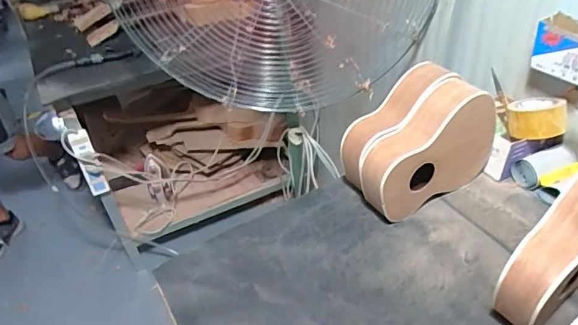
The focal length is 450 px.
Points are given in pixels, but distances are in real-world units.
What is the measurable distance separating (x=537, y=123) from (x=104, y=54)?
1.211m

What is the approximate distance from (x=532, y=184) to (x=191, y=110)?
1.390 meters

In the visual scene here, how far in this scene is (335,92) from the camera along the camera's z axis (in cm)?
122.0

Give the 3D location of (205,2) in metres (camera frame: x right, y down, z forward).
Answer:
(-0.263, -0.511, 1.495)

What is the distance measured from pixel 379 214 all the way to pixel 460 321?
244 millimetres

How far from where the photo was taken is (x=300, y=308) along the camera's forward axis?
2.250ft

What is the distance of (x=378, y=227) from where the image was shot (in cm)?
80.5

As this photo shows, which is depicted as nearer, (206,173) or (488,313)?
(488,313)

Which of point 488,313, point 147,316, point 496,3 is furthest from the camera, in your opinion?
point 147,316

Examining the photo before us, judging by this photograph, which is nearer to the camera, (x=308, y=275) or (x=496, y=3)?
(x=308, y=275)

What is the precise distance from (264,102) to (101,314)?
3.400 feet

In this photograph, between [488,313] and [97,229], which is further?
[97,229]

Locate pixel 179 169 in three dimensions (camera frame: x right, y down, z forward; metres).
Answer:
(-0.451, 0.032, 1.930)

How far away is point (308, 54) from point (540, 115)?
0.576 meters

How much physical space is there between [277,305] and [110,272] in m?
1.348

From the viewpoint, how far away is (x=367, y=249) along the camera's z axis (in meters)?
0.768

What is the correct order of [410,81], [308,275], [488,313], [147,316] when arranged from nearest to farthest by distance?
[488,313] < [308,275] < [410,81] < [147,316]

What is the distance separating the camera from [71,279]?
182.4 cm

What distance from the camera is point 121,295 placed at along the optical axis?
5.689 feet

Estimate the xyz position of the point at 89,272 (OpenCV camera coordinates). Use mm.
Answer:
(-776, 434, 1841)

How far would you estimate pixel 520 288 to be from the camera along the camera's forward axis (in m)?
0.543

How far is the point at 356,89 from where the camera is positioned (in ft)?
3.919

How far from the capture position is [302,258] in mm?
766
